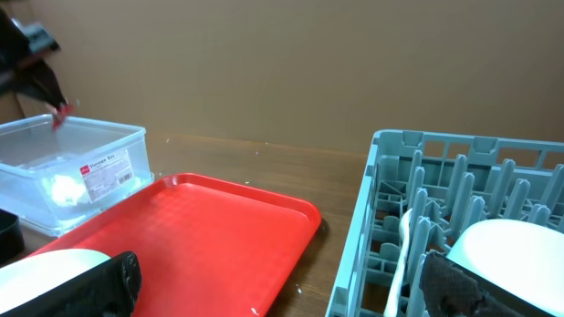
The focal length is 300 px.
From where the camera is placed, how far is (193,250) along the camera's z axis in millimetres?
374

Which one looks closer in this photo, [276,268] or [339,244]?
[276,268]

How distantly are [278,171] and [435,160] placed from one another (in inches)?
10.53

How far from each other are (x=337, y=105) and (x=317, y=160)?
0.401 ft

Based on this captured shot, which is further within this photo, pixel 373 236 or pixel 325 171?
pixel 325 171

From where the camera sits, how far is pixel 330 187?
0.50 m

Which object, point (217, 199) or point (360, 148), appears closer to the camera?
point (217, 199)

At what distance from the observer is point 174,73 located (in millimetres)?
715

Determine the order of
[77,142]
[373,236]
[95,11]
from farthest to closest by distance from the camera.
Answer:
[95,11] → [77,142] → [373,236]

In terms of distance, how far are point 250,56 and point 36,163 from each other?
0.51 m

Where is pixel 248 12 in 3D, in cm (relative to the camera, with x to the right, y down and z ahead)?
(-6.7, -29.5, 59.3)

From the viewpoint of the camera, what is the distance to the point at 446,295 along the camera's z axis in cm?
8.2

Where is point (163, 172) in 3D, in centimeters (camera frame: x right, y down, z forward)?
(-23.3, 2.8, 58.3)

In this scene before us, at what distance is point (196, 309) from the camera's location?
0.975 feet

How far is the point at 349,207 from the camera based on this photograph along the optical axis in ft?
1.47

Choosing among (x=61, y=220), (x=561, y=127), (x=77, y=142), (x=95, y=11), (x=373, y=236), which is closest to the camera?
(x=373, y=236)

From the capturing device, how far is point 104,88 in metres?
0.82

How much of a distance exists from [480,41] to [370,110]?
0.685ft

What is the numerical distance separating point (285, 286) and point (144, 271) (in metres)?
0.17

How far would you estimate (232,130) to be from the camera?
72.4cm

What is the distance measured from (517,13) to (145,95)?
79.1cm

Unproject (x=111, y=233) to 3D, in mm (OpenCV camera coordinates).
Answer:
(-238, 105, 410)

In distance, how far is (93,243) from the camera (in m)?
0.39
